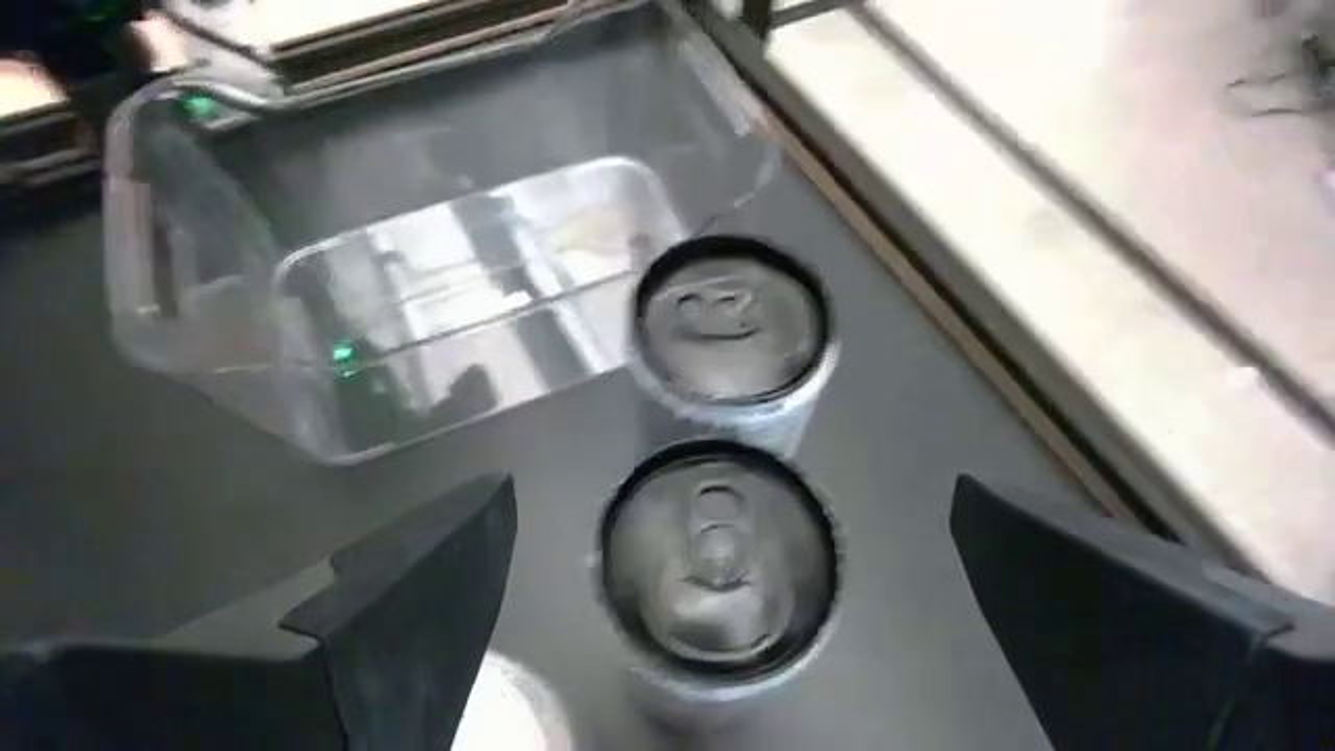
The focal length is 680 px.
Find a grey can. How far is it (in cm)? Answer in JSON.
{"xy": [735, 347], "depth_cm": 18.1}
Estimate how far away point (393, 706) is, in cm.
7.0
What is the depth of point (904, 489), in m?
0.321
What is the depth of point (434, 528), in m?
0.082
